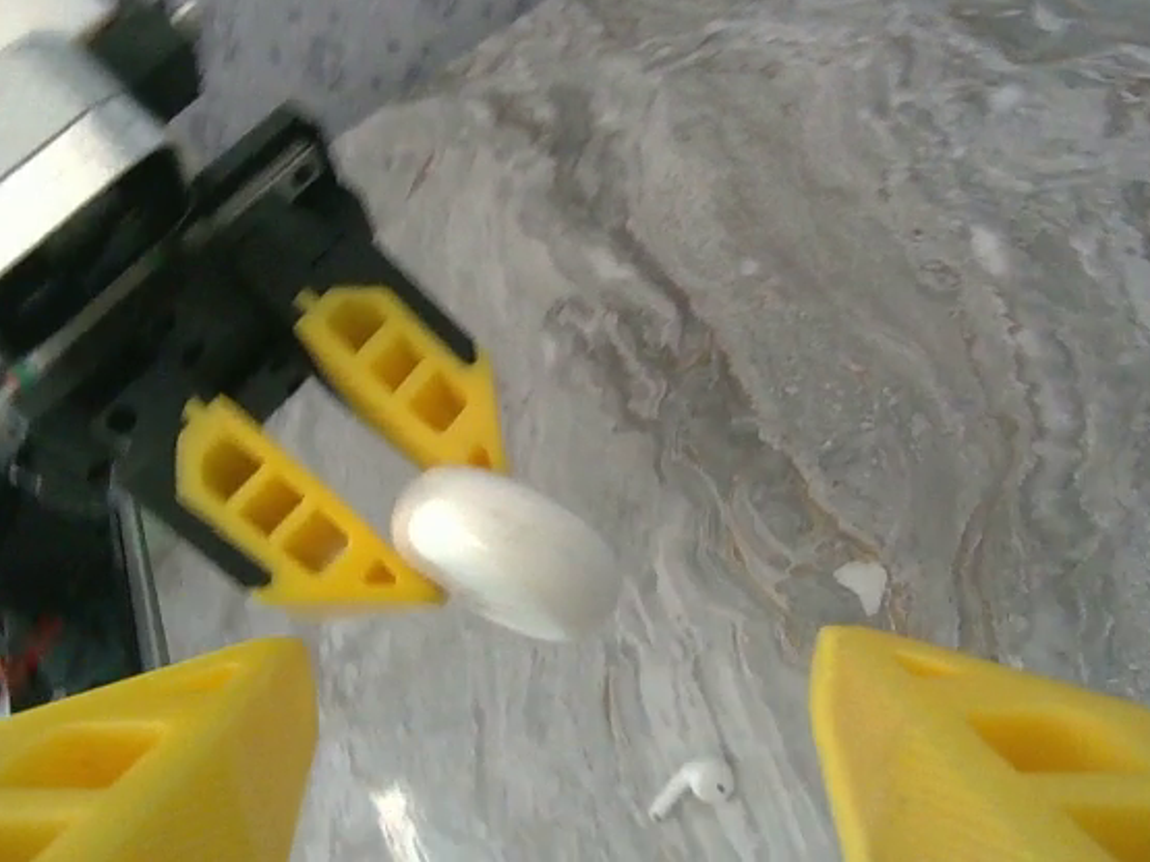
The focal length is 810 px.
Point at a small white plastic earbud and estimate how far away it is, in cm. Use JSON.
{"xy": [705, 778], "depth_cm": 29.3}
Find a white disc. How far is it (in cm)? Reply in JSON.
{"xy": [502, 546], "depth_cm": 14.4}
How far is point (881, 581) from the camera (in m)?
0.316
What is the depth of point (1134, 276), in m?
0.354
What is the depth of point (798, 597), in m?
0.323
